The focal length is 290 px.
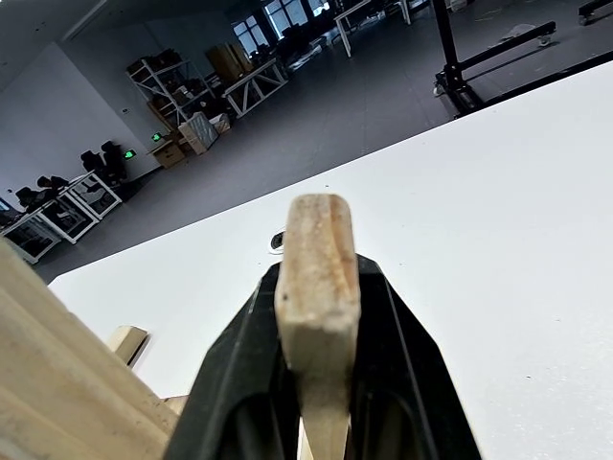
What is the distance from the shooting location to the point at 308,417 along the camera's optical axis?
0.069 meters

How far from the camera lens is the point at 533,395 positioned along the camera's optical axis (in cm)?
13.0

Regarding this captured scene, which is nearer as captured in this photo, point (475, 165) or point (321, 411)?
point (321, 411)

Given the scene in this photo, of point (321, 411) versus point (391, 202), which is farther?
point (391, 202)

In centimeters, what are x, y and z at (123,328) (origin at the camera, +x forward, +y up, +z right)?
(30.3, -8.7, -20.0)

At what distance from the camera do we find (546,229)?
18.3cm

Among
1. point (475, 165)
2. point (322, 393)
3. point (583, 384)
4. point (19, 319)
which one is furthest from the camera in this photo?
point (475, 165)

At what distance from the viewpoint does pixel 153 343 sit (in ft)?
0.946

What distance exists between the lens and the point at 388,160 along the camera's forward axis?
1.068 feet

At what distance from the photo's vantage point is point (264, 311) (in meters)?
0.065

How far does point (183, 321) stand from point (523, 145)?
0.350 m

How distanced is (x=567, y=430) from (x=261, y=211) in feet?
1.123

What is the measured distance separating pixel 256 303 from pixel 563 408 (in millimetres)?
142

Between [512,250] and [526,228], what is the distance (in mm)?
21

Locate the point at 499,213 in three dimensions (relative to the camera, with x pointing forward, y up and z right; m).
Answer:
(0.209, 0.022, 0.132)

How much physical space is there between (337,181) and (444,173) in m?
0.121

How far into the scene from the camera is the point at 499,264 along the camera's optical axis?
18.1cm

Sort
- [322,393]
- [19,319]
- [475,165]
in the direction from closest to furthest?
[322,393] → [19,319] → [475,165]

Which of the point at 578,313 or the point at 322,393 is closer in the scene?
the point at 322,393

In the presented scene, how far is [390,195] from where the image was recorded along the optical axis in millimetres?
281

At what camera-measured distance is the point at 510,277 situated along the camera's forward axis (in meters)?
0.172

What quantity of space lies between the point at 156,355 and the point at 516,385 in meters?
0.280

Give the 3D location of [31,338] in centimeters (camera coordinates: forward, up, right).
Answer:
(8.7, -2.8, -8.6)
